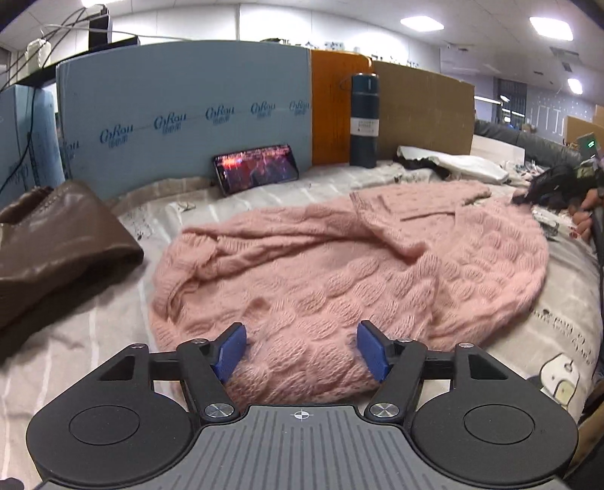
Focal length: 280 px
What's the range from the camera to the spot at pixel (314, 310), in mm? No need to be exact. Approximately 170 mm.
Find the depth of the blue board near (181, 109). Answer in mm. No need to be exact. 354 mm.
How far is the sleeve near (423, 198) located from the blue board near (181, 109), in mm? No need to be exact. About 380 mm, straight-line.
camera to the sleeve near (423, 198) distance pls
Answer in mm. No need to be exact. Looks like 368 mm.
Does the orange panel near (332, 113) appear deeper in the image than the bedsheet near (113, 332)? yes
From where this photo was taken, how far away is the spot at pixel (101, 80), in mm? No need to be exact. Around 252 mm.
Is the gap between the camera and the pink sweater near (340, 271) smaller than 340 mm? yes
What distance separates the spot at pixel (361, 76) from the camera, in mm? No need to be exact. Close to 492 mm.
